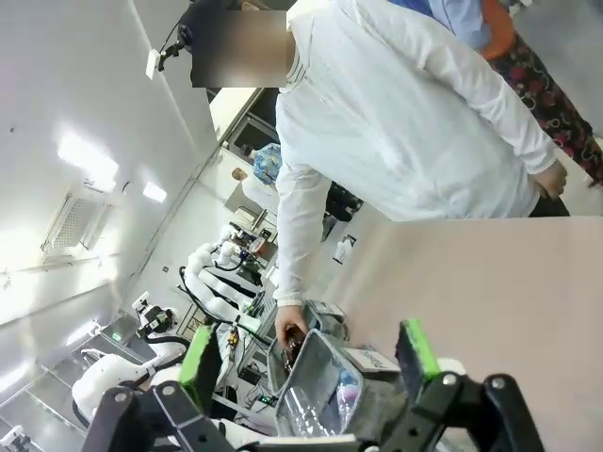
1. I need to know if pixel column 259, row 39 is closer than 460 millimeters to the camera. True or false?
false
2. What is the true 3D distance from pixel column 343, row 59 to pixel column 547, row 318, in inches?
22.2 inches
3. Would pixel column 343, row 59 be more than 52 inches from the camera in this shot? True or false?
false
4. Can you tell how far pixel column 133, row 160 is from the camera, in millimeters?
3397 millimeters
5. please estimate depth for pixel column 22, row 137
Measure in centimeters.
157.7 centimeters
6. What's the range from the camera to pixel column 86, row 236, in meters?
3.218 meters
